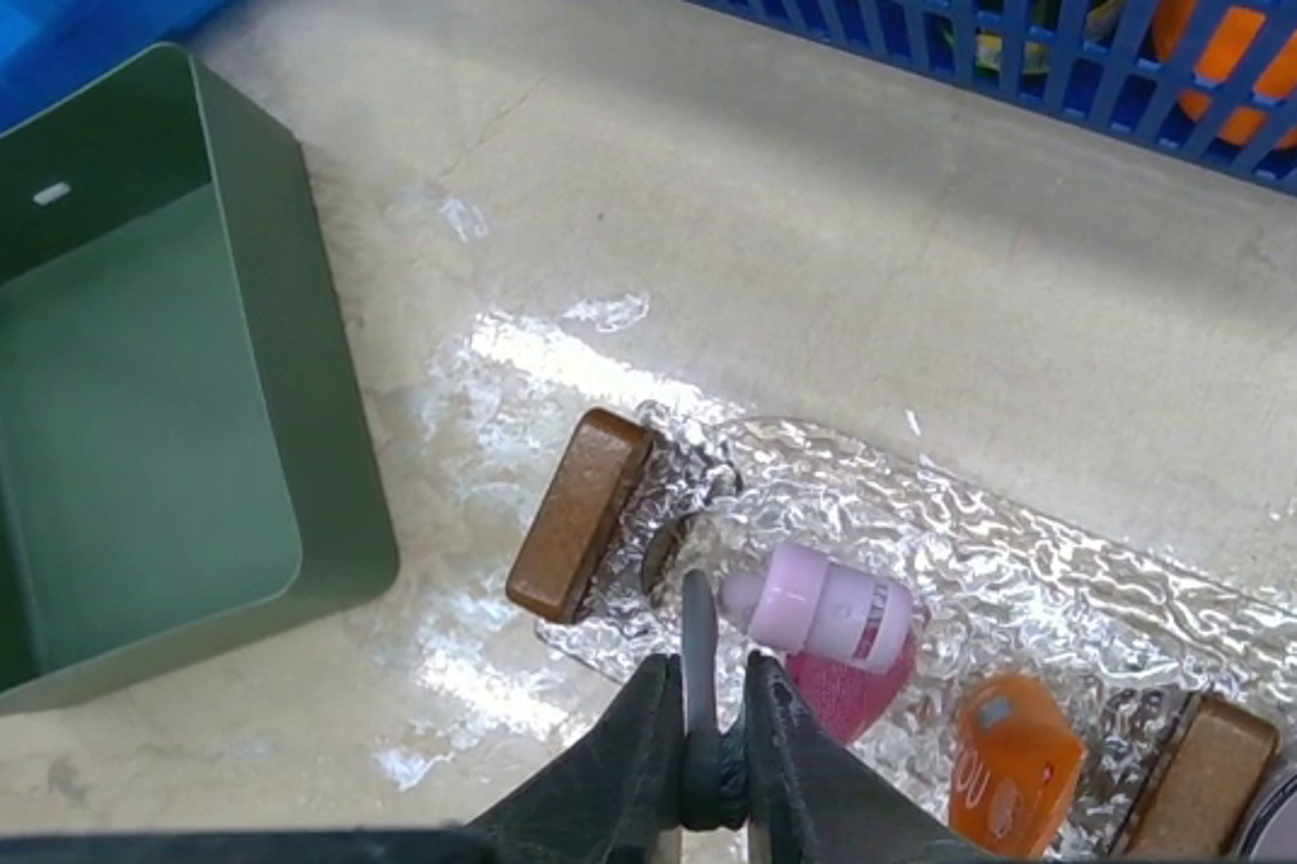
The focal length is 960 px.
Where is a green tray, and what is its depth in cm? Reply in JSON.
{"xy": [158, 499], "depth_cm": 39.3}
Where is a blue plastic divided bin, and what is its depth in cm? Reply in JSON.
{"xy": [1061, 37], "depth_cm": 25.7}
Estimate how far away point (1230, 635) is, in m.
0.292
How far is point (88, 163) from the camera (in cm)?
36.5
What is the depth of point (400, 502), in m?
0.367
